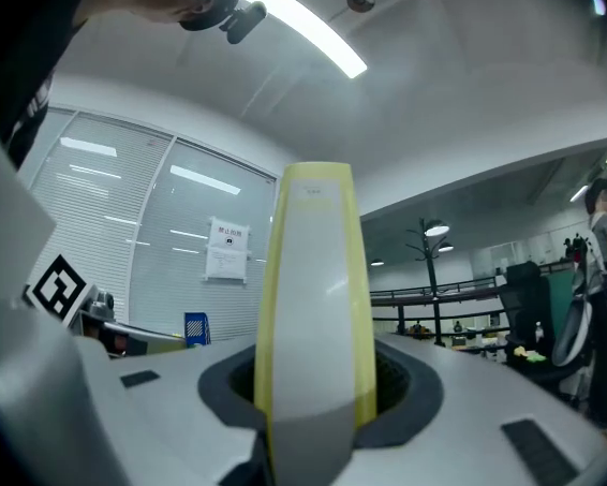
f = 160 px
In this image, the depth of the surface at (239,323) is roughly 1.18 metres.
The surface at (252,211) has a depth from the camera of 1.51 metres.
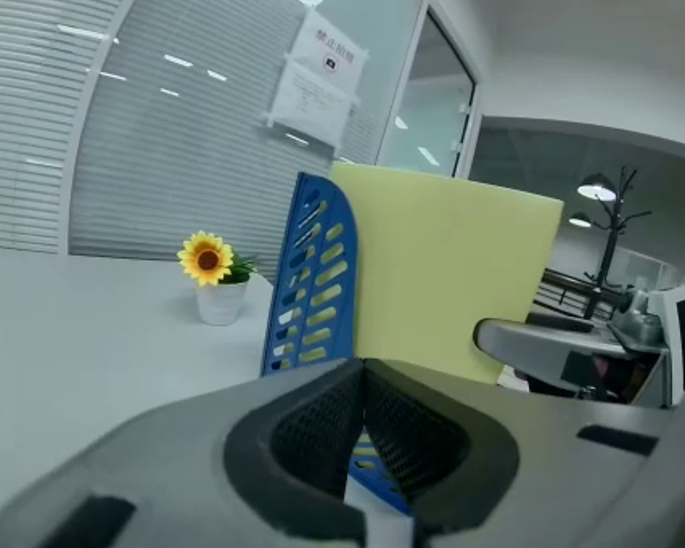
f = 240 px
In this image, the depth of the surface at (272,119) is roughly 0.70 metres.
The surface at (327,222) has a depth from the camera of 0.24 metres.
